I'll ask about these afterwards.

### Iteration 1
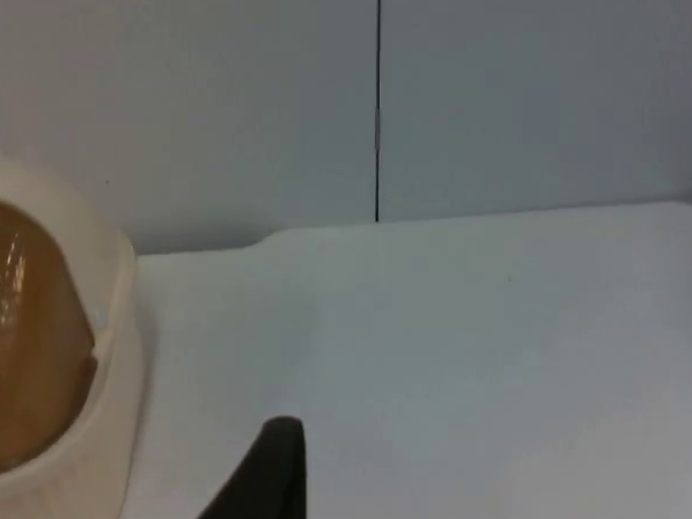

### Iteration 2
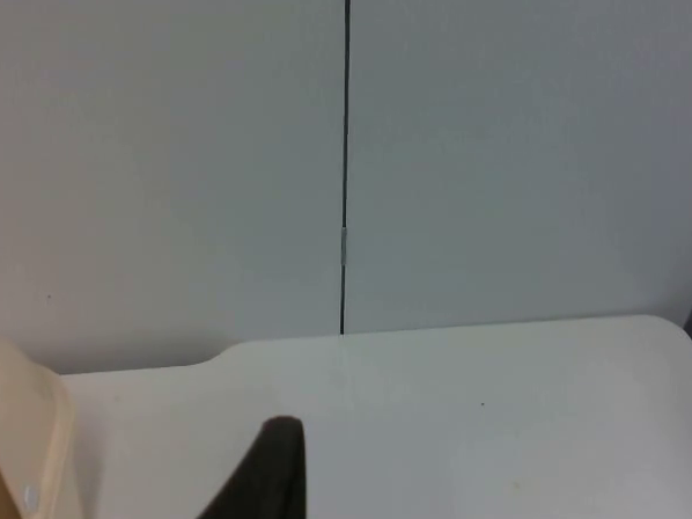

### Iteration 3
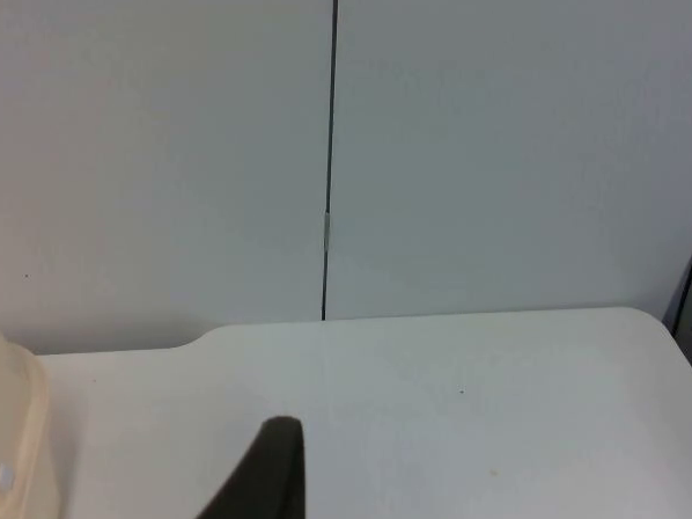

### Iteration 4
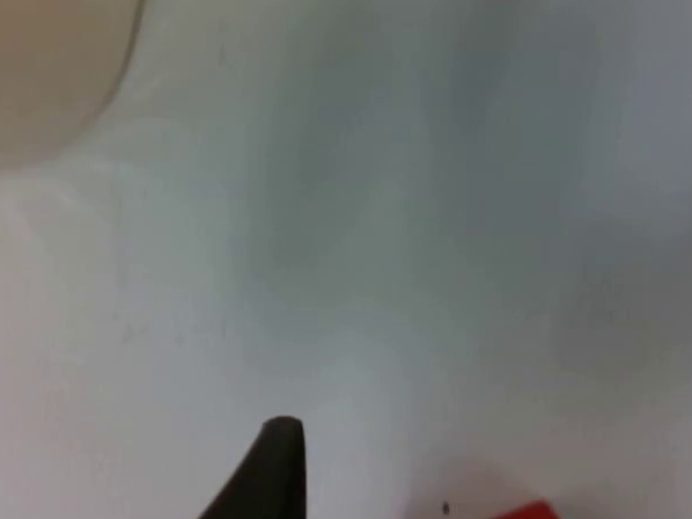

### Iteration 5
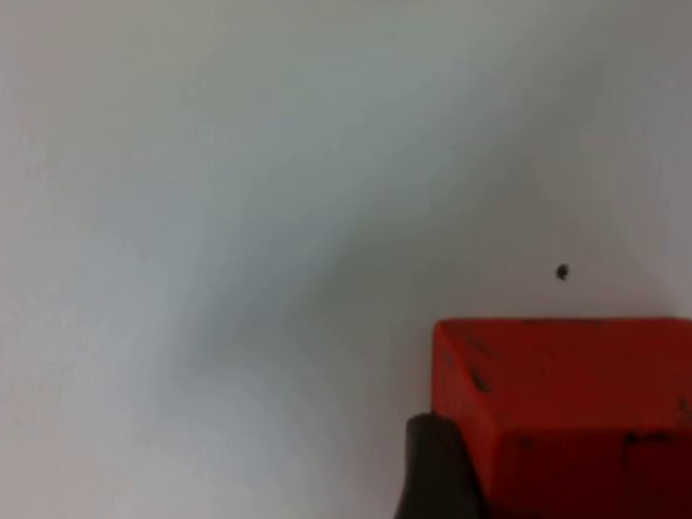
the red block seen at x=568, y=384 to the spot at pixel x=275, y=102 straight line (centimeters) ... 6.7
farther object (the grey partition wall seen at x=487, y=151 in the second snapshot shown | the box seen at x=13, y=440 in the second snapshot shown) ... grey partition wall
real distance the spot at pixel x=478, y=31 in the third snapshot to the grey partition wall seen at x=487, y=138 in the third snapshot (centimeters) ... 10.1
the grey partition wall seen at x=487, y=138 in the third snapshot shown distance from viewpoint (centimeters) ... 63.1
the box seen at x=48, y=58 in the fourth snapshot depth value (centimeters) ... 21.0
